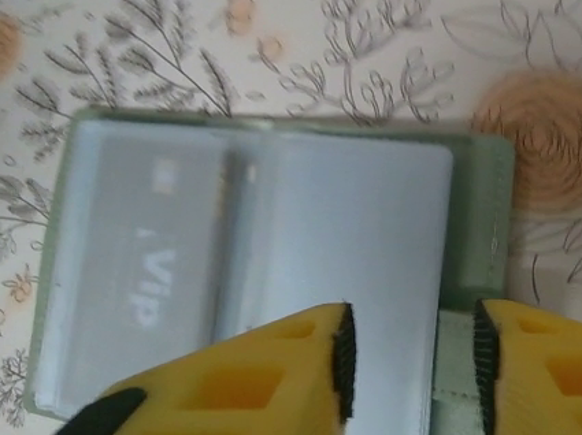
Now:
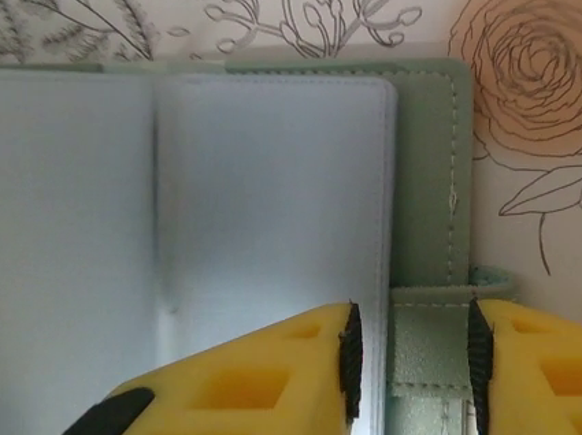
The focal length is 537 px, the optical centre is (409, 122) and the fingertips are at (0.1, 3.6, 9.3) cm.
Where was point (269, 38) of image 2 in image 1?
[330, 108]
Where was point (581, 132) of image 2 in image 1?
[566, 194]
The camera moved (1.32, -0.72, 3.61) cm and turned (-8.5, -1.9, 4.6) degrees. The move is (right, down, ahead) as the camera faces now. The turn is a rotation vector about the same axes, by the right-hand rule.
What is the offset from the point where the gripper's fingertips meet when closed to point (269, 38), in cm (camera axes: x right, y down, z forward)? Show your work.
Same point in image 1: (330, 108)
Lens distortion: small
With the camera's turn undone = (330, 108) rotated by (8.5, 1.9, -4.6) degrees = (343, 33)
Shift in x = 343 − 269 = 74 px
Pixels from centre = 343 − 409 = -66 px
Depth = (focal length × move right − pixels from centre × move ahead) ÷ shift = (537 × 1.32 − (-66) × 3.61) ÷ 74 = (708.84 − (-238.26)) ÷ 74 = 947.1 ÷ 74 = 12.8 cm
Right of the camera = (x − centre x) × depth ÷ focal length = (269 − 409) × 12.8 ÷ 537 = -3.3 cm
Down from the camera = (y − centre y) × depth ÷ focal length = (38 − 122) × 12.8 ÷ 537 = -2.0 cm
From the fingertips = (right, down, depth) − fingertips = (-3.3, -2.0, 12.8) − (0.1, 3.6, 9.3) = (-3.4, -5.6, 3.5) cm
Between the fingers? no
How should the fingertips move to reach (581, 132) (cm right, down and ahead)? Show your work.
Same point in image 1: (566, 194)
Lens distortion: small
With the camera's turn undone = (566, 194) rotated by (8.5, 1.9, -4.6) degrees = (586, 101)
Shift in y = 101 − 132 = -31 px
Pixels from centre = 101 − 122 = -21 px
Depth = (focal length × move down − pixels from centre × move ahead) ÷ shift = (537 × (-0.72) − (-21) × 3.61) ÷ (-31) = (-386.64 − (-75.81)) ÷ (-31) = -310.83 ÷ (-31) = 10.0 cm
Right of the camera = (x − centre x) × depth ÷ focal length = (581 − 409) × 10.0 ÷ 537 = 3.2 cm
Down from the camera = (y − centre y) × depth ÷ focal length = (132 − 122) × 10.0 ÷ 537 = 0.2 cm
From the fingertips = (right, down, depth) − fingertips = (3.2, 0.2, 10.0) − (0.1, 3.6, 9.3) = (3.1, -3.4, 0.7) cm
Between the fingers? no
